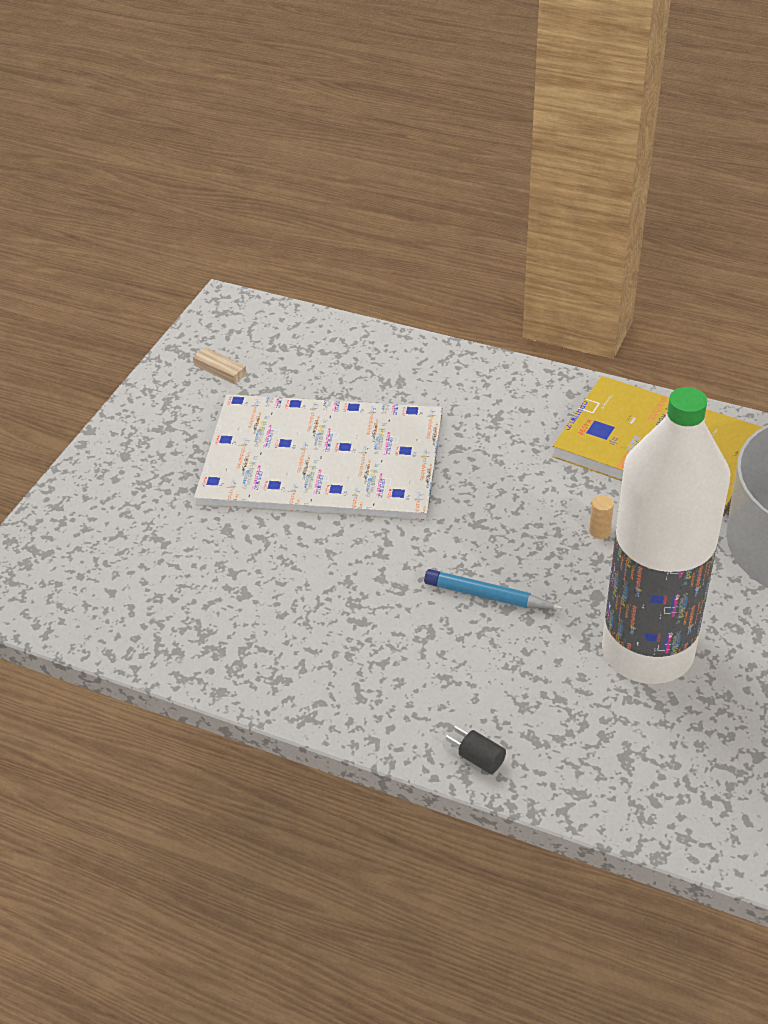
What distance separates the book at pixel column 322, row 457 from the camera? Answer in a sentence. Answer: From the look of it, the book at pixel column 322, row 457 is 153cm from the camera.
Quick one: depth of the block at pixel column 219, row 365? Answer in a sentence. Answer: In this image, the depth of the block at pixel column 219, row 365 is roughly 164cm.
What distance is the bottle at pixel column 665, row 544 from the camera at? Answer in a sentence. Answer: The camera sees the bottle at pixel column 665, row 544 at a depth of 118cm.
How far is the plug at pixel column 479, row 750 from me, looking through this camera? Answer in a sentence. Answer: The camera's distance to the plug at pixel column 479, row 750 comes out to 124cm.
